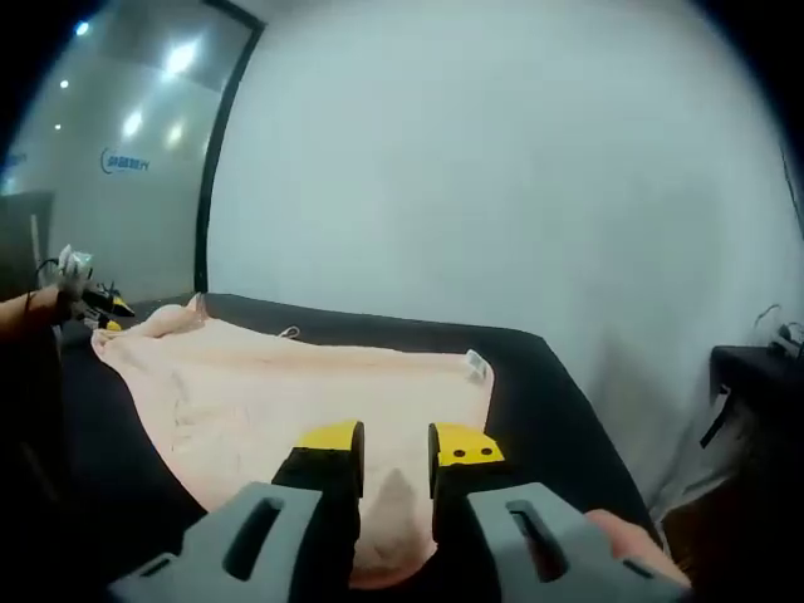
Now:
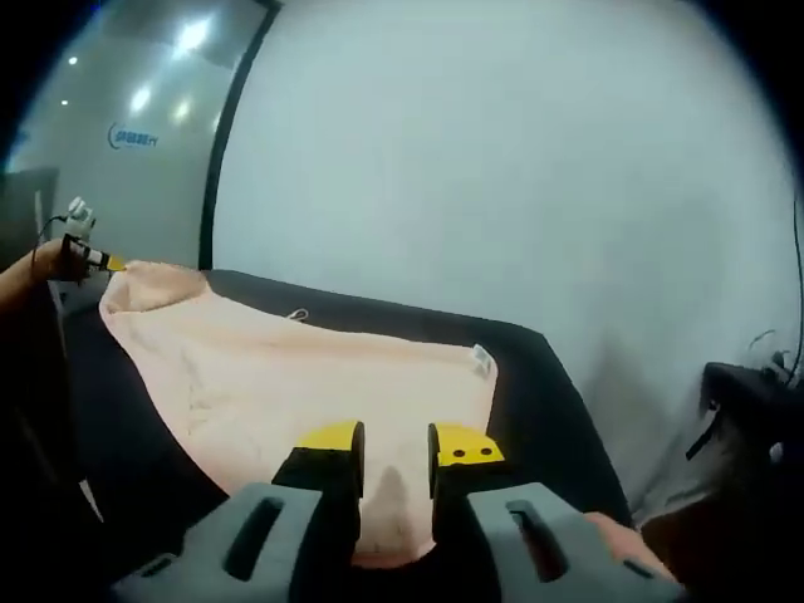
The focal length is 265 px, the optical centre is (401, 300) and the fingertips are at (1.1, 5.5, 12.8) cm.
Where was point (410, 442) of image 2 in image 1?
[406, 450]
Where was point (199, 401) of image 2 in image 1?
[183, 417]
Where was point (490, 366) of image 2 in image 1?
[486, 371]
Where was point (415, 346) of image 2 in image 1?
[408, 356]
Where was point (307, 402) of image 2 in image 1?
[296, 417]
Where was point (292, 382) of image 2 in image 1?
[282, 397]
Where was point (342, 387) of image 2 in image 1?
[332, 400]
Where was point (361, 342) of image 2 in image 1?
[353, 355]
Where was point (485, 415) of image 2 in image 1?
[481, 420]
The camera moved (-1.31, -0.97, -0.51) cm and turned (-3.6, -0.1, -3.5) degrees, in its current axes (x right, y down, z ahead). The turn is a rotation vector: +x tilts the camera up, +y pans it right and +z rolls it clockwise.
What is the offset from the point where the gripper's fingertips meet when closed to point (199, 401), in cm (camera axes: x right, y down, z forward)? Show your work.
Match in image 1: (183, 417)
Lens distortion: too large to triangulate
Estimated depth ≈ 18.0 cm
Right of the camera ≈ -18.9 cm
Down from the camera ≈ 9.4 cm
Offset = (right, down, depth) - fingertips = (-18.9, 9.4, 18.0) - (1.1, 5.5, 12.8) = (-20.0, 3.9, 5.2) cm
Between the fingers? no
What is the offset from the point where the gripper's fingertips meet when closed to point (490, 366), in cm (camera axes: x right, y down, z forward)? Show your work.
Match in image 1: (486, 371)
Lens distortion: small
Corrected for the turn = (486, 371) rotated by (3.6, 0.1, 3.5) degrees = (481, 358)
Disparity in x = 481 - 490 = -9 px, too small to triangulate
Estimated depth ≈ 34.3 cm
Right of the camera ≈ 12.3 cm
Down from the camera ≈ 9.0 cm
Offset = (right, down, depth) - fingertips = (12.3, 9.0, 34.3) - (1.1, 5.5, 12.8) = (11.2, 3.5, 21.5) cm
Between the fingers? no
